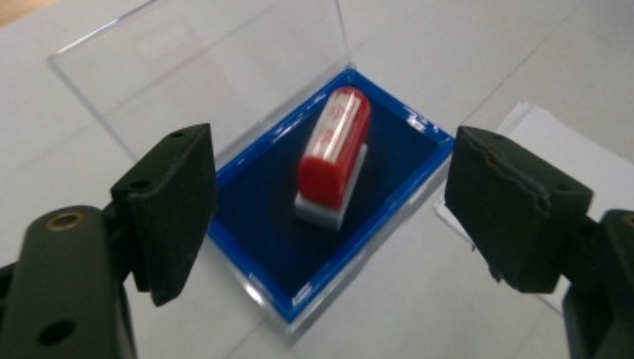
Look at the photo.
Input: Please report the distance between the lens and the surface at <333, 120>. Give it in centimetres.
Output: The depth is 15 cm.
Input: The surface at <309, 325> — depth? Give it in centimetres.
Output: Depth: 17 cm.
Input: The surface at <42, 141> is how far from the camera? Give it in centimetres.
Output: It's about 21 cm away.
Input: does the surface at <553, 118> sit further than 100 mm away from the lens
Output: Yes
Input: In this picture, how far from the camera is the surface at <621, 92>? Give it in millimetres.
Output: Looks like 238 mm.
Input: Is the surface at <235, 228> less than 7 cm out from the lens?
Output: No
